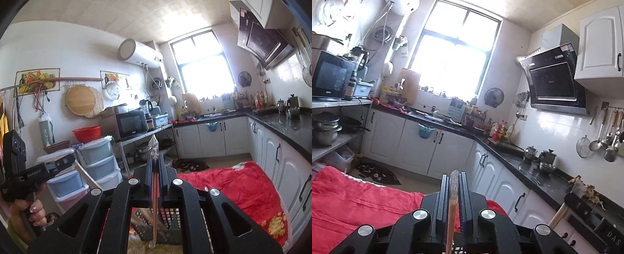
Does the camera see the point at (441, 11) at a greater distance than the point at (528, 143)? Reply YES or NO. YES
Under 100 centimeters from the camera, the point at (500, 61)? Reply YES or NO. NO
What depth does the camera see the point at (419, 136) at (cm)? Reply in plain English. From the lens, the point at (419, 136) is about 190 centimeters away.
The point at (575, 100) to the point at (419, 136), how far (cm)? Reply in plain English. A string stretched from the point at (575, 100) to the point at (419, 136) would measure 161 centimeters.
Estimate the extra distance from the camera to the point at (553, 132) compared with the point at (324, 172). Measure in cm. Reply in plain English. The range offset of the point at (553, 132) beyond the point at (324, 172) is 114 centimeters.
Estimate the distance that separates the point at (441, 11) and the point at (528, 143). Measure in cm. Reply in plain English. The vector from the point at (441, 11) to the point at (528, 143) has a length of 238 centimeters.
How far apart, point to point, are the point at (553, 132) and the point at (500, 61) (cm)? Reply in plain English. The straight-line distance between the point at (553, 132) and the point at (500, 61) is 149 centimeters.
